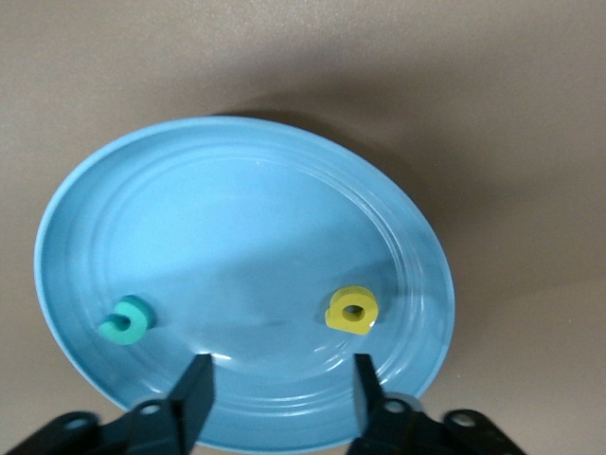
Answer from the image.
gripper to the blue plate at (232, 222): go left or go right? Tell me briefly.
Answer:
I'd say left.
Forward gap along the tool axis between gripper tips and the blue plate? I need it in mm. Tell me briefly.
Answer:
Looks like 17 mm.
